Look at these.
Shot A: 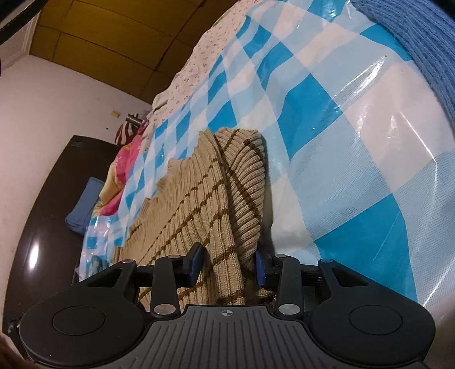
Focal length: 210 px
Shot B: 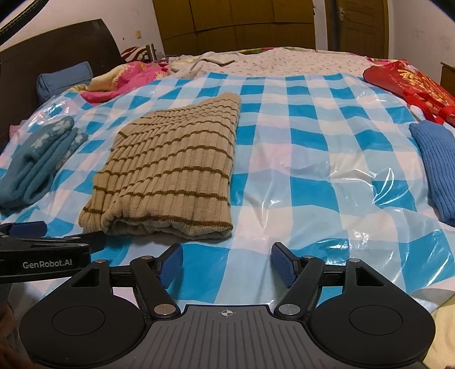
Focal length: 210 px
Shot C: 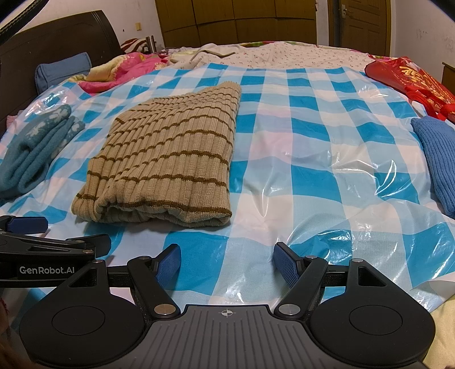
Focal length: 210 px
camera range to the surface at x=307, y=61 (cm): 60.7
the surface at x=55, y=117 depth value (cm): 33.6
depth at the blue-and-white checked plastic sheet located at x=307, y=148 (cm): 25.1
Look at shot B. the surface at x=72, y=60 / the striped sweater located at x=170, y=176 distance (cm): 126.3
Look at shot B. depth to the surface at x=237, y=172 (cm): 25.3
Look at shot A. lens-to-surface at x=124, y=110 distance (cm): 186.9
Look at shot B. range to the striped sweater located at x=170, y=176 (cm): 19.8
